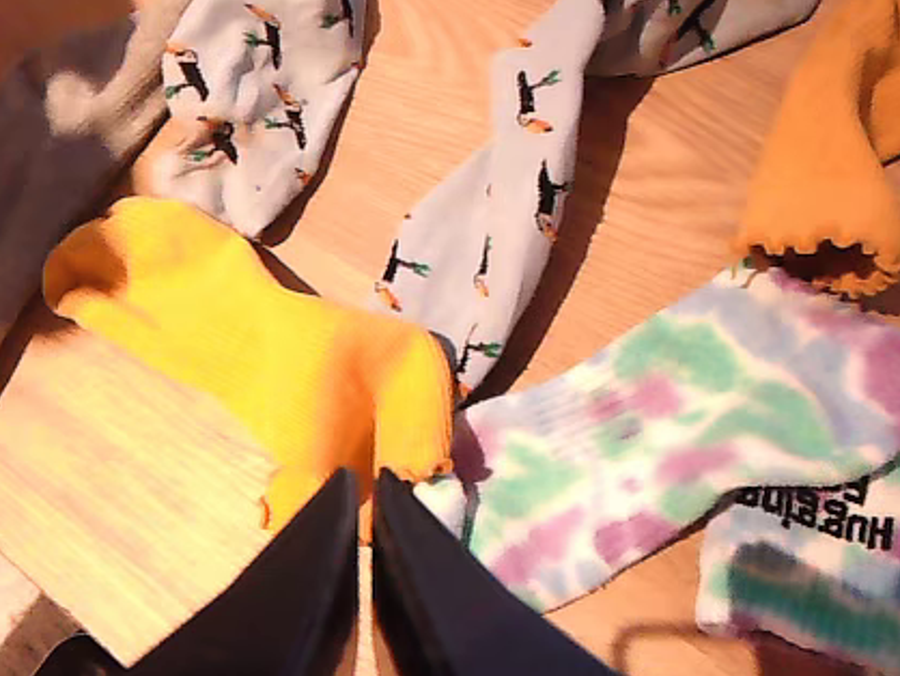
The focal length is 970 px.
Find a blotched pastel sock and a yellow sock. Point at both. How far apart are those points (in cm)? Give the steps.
Blotched pastel sock: at (756, 384), depth: about 33.6 cm
Yellow sock: at (341, 386), depth: about 34.3 cm
Offset across the image: about 14.3 cm
Depth offset = 34.3 - 33.6 = 0.7 cm
Total distance = sqrt(offset across the image^2 + depth offset^2) = sqrt(14.3^2 + 0.7^2) = 14.3 cm
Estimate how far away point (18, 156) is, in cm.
43.6
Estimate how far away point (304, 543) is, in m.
0.11
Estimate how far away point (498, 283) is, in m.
0.35
